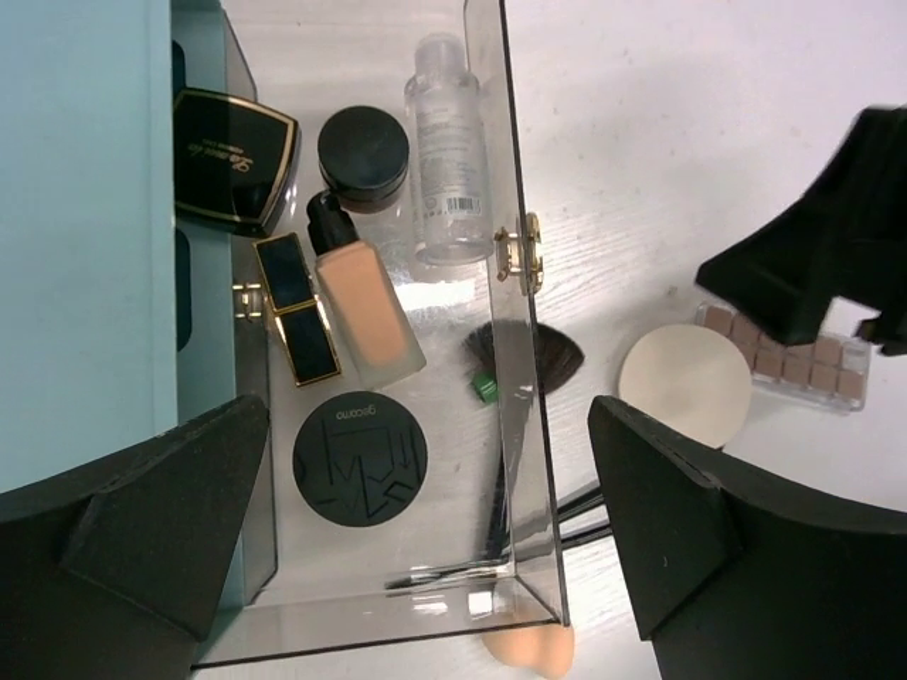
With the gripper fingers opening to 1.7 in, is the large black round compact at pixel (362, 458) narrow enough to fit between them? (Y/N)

N

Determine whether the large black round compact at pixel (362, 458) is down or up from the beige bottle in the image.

Down

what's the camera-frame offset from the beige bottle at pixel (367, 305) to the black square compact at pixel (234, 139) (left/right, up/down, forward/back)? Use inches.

Left by 3 in, up by 3 in, forward by 1 in

